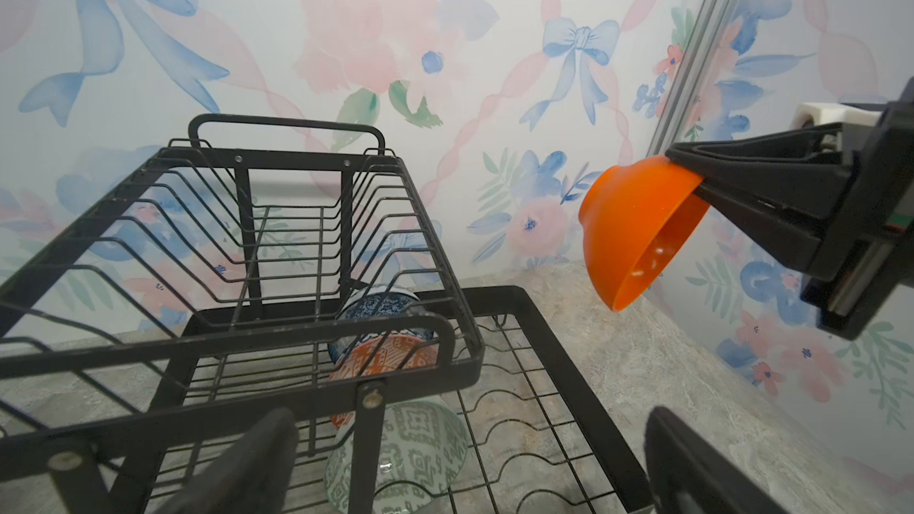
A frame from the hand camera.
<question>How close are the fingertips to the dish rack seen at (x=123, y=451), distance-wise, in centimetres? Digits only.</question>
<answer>12.5</answer>
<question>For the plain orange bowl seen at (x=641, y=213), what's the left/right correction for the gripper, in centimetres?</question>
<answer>right by 9.8</answer>
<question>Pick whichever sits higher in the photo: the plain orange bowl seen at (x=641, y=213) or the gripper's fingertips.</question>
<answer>the plain orange bowl seen at (x=641, y=213)</answer>
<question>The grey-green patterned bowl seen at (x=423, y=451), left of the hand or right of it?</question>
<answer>left</answer>
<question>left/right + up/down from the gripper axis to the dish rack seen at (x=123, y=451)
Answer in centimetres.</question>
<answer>left by 11.9; down by 3.5</answer>
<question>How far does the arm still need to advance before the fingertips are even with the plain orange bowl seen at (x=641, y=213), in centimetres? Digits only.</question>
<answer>11.9</answer>
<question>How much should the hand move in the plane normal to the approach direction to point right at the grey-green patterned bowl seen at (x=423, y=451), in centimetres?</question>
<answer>left by 4.3; down by 25.8</answer>
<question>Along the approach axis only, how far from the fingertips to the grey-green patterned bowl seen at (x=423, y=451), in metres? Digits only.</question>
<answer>0.159</answer>
